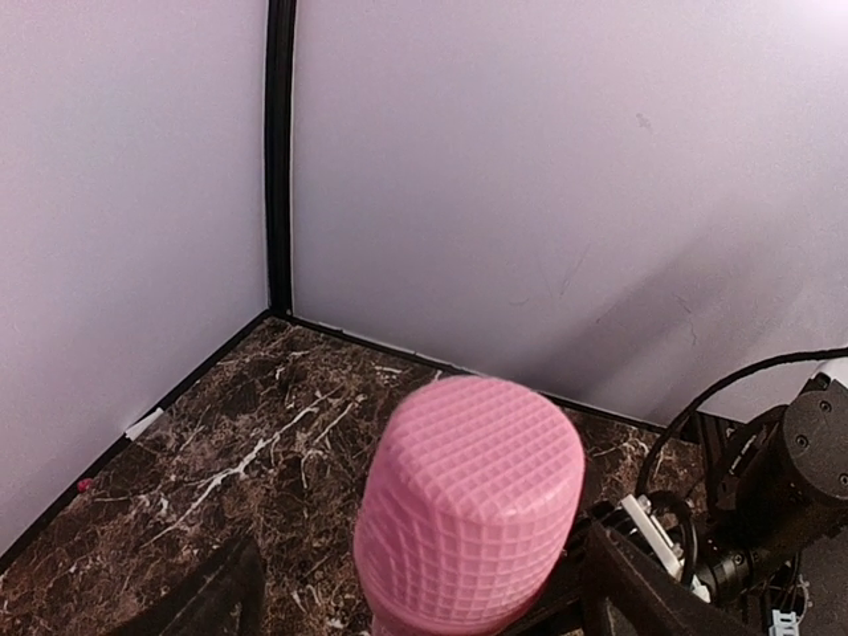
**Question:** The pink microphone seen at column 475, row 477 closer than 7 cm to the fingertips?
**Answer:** Yes

